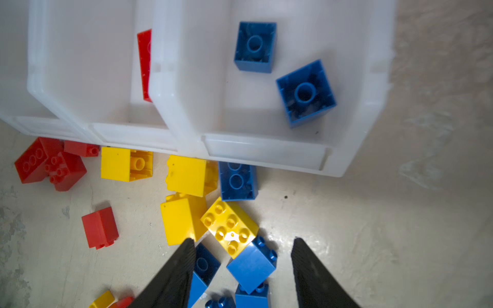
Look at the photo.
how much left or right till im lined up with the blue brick right 7 millimeters
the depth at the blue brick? roughly 163 millimeters
